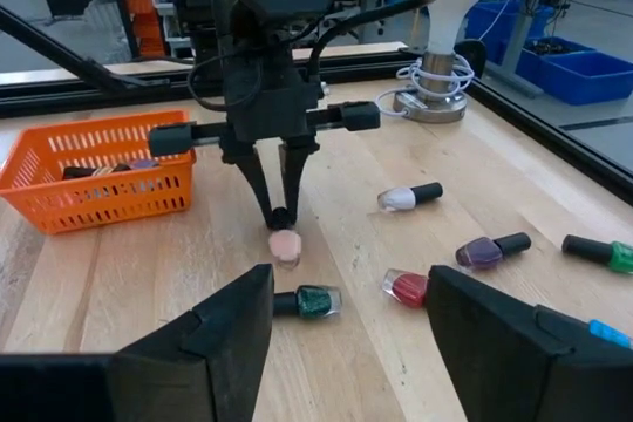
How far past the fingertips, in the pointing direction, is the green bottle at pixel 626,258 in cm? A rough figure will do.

16 cm in the pointing direction.

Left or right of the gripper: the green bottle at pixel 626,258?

Going by the photo, right.

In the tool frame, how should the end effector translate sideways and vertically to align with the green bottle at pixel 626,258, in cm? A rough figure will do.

It's 23 cm to the right and 8 cm down.

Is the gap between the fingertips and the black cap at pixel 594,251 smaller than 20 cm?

No

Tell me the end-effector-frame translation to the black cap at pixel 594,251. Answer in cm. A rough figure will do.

The fingertips will meet the black cap at pixel 594,251 after a gripper-frame move of 21 cm to the right, 8 cm down and 17 cm forward.

